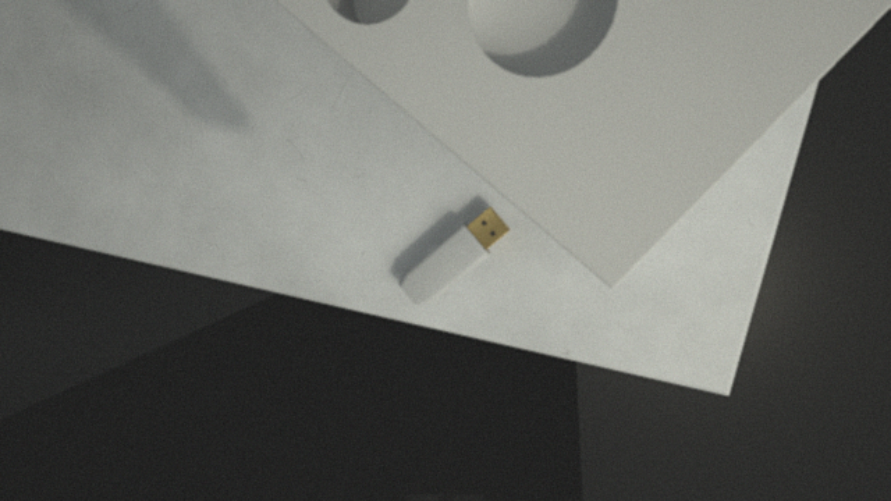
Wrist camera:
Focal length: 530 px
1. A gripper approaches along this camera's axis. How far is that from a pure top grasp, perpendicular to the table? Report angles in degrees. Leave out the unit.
16
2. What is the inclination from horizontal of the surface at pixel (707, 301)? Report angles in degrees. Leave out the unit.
0
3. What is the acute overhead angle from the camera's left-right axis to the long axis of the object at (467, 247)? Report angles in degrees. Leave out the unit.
41
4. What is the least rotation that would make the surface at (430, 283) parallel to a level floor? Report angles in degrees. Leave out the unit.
0
